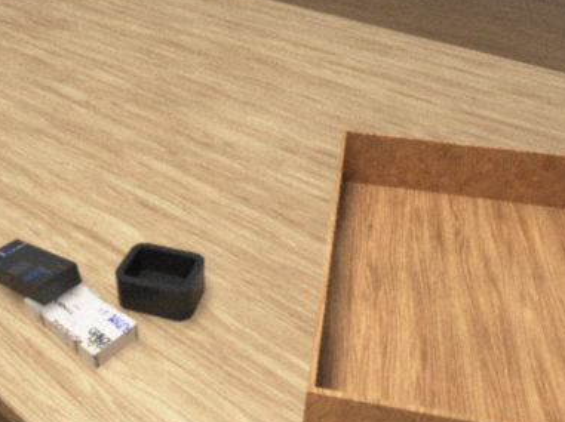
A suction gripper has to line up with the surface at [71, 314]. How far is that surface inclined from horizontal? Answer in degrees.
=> 0 degrees
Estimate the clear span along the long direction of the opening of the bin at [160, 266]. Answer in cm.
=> 6.2 centimetres
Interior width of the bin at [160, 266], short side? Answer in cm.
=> 4.4 centimetres
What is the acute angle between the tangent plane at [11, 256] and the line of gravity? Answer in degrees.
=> 76 degrees
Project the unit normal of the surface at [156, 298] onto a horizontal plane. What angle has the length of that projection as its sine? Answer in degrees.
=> 90 degrees
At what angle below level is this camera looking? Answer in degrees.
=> 35 degrees
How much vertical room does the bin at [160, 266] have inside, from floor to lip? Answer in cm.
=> 2.9 centimetres
